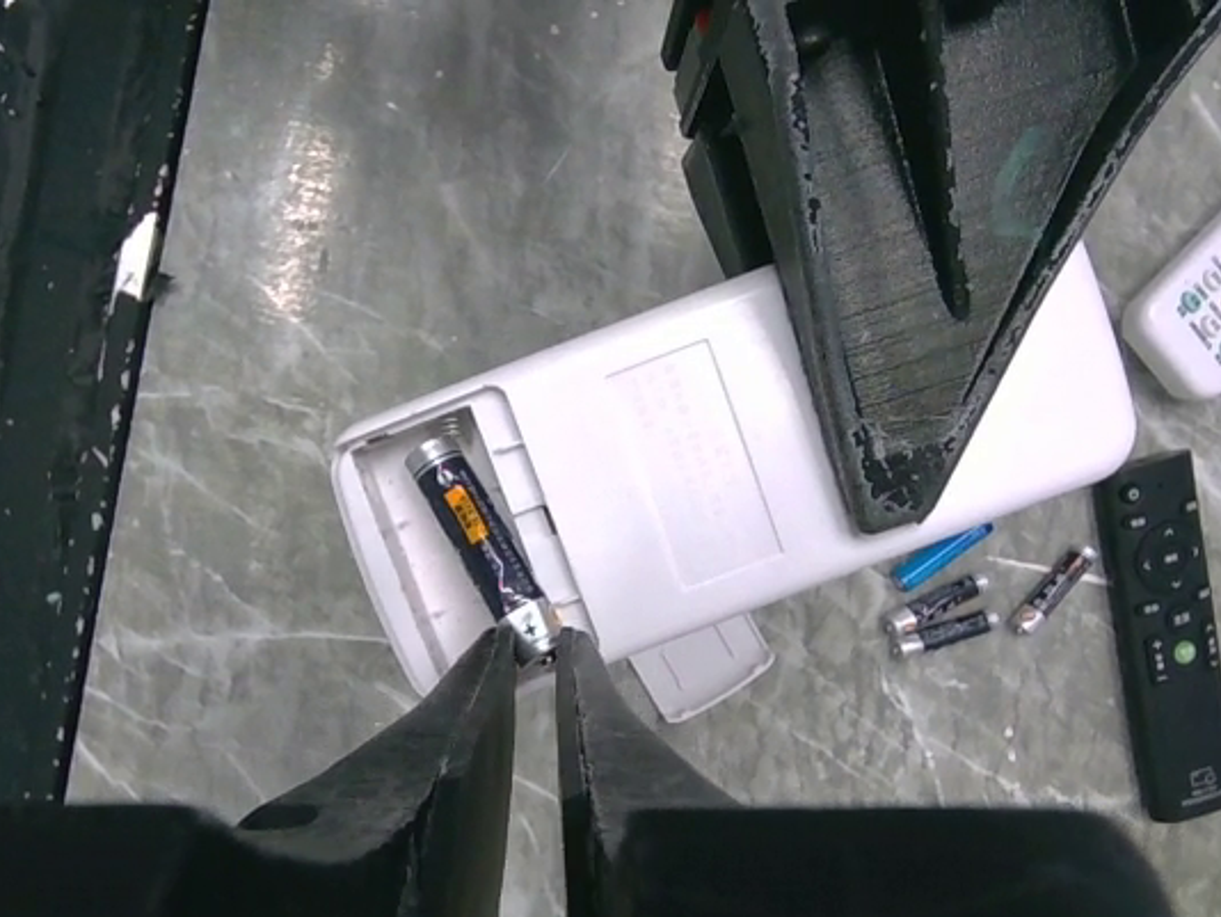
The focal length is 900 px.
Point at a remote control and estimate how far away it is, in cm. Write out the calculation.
Pixel: (1151, 531)
Endpoints: (1140, 462), (1194, 817)
Apparent size = √((1194 − 1140)² + (817 − 462)²) = 359 px
Physical size ≈ 15.1 cm
Distance = focal length × physical size ÷ apparent size = 900 × 15.1 ÷ 359 = 37.9 cm
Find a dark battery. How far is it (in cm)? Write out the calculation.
Pixel: (440, 467)
Endpoints: (426, 444), (549, 658)
Apparent size = √((549 − 426)² + (658 − 444)²) = 247 px
Physical size ≈ 4.2 cm
Distance = focal length × physical size ÷ apparent size = 900 × 4.2 ÷ 247 = 15.3 cm
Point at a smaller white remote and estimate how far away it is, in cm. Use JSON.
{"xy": [1201, 325], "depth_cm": 33.7}
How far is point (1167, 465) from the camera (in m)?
0.352
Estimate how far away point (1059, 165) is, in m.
0.136
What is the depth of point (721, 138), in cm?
16.5
